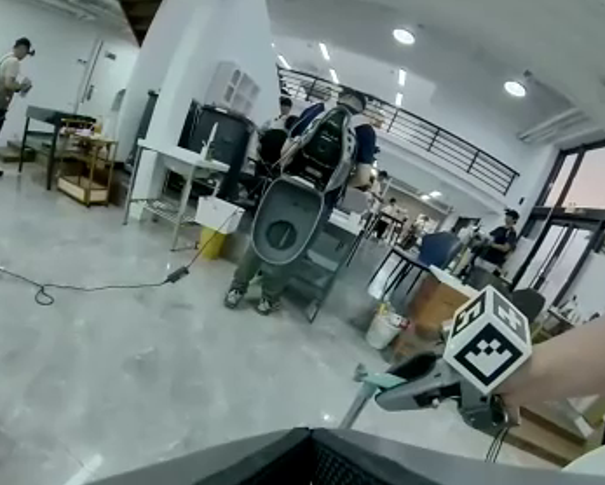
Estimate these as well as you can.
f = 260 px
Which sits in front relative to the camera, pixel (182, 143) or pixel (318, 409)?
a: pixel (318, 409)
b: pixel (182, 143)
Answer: a
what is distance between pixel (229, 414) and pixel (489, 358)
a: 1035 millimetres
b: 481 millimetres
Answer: a
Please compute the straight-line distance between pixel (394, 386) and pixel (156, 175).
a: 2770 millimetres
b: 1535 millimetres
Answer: a
